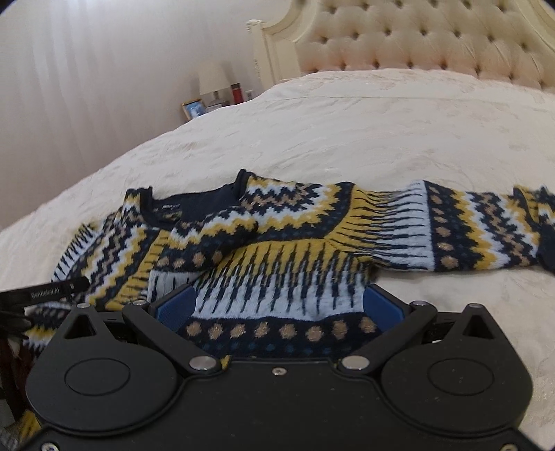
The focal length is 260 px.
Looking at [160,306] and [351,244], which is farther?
[351,244]

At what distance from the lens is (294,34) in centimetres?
101.4

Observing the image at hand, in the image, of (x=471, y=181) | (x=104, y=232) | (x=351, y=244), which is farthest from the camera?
(x=104, y=232)

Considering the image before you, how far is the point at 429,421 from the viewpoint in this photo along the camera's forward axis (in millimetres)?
33

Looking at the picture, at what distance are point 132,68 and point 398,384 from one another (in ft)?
5.565

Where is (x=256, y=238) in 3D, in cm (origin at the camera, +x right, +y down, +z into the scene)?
(-2.2, 0.9, 23.2)

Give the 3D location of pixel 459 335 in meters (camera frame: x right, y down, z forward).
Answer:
(0.055, 0.033, 0.060)

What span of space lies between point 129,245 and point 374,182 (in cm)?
29.6

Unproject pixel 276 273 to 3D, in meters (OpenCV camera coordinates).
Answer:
(-0.004, 0.034, 0.191)

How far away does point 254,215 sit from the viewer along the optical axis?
0.848 ft

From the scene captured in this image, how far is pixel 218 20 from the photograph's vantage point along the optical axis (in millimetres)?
1221

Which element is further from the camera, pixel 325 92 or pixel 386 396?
pixel 325 92

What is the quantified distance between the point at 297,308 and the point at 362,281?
1.85 inches

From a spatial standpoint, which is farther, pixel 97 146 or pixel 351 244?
pixel 97 146

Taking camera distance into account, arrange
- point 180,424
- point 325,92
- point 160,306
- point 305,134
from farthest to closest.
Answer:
point 325,92
point 305,134
point 160,306
point 180,424

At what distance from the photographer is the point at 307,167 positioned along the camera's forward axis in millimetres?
342

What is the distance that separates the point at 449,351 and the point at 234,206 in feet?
0.827

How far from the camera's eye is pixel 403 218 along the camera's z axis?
0.204 meters

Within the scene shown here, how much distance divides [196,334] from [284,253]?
0.094 metres

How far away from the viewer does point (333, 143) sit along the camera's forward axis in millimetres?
408

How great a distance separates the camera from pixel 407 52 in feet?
2.538

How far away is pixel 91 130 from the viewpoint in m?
1.040

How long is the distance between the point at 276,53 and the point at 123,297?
1368mm
